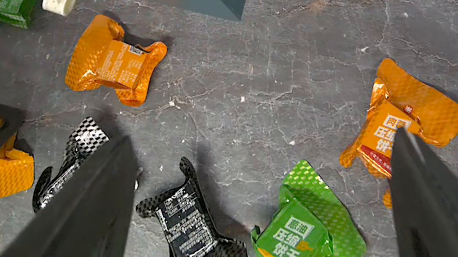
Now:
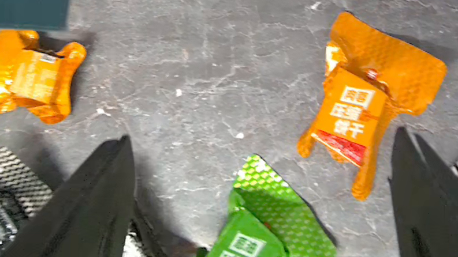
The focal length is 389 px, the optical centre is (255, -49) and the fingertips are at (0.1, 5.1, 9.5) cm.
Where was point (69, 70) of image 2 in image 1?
[151, 64]
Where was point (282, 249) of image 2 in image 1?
[326, 235]
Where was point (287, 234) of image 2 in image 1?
[329, 225]
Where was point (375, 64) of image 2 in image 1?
[411, 102]
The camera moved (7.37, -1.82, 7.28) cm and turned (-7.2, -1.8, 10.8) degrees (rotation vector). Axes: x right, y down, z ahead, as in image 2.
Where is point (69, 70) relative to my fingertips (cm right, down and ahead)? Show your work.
In image 1: (151, 64)
Lens distortion: small
With the camera's turn undone = (151, 64) rotated by (7.2, 1.8, -10.8) degrees = (184, 28)
Disparity in x = 184 − 69 = 115 px
Pixels from centre = 184 − 255 = -71 px
Depth = (focal length × move right − pixels from centre × move ahead) ÷ disparity = (389 × 7.37 − (-71) × 7.28) ÷ 115 = (2866.93 − (-516.88)) ÷ 115 = 3383.81 ÷ 115 = 29.4 cm
Right of the camera ≈ -14.1 cm
Down from the camera ≈ 8.5 cm
Offset = (right, down, depth) − fingertips = (-14.1, 8.5, 29.4) − (0.1, 5.1, 9.5) = (-14.2, 3.4, 19.9) cm
Between the fingers? no
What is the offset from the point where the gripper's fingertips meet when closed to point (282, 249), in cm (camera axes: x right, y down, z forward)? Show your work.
In image 1: (326, 235)
Lens distortion: small
With the camera's turn undone = (326, 235) rotated by (7.2, 1.8, -10.8) degrees = (377, 151)
Disparity in y = 151 − 249 = -98 px
Pixels from centre = 151 − (-49) = 200 px
Depth = (focal length × move down − pixels from centre × move ahead) ÷ disparity = (389 × (-1.82) − 200 × 7.28) ÷ (-98) = (-707.98 − 1456) ÷ (-98) = -2163.98 ÷ (-98) = 22.1 cm
Right of the camera ≈ 1.6 cm
Down from the camera ≈ 15.9 cm
Offset = (right, down, depth) − fingertips = (1.6, 15.9, 22.1) − (0.1, 5.1, 9.5) = (1.5, 10.8, 12.6) cm
Between the fingers? no
